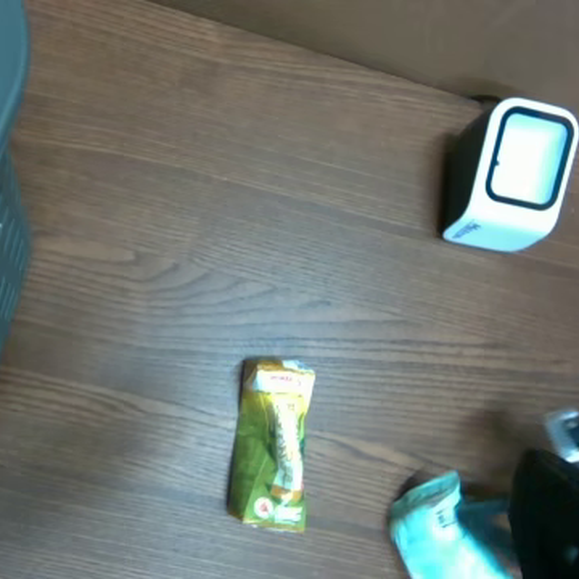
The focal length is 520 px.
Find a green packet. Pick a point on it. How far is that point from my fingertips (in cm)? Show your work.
Where the fingertips would meet: pixel (224, 476), depth ≈ 9.5 cm
Green packet: pixel (267, 472), depth ≈ 41.9 cm
Ahead = object depth - fingertip depth = 41.9 - 9.5 = 32.4 cm
Right of the fingertips ≈ 3.1 cm
Down from the fingertips ≈ 11.1 cm
Straight-line distance = √(ahead² + right² + down²) = √(32.4² + 3.1² + 11.1²) = 34.4 cm
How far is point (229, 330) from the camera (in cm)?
47.2
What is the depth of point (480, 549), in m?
0.430
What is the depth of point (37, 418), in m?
0.434
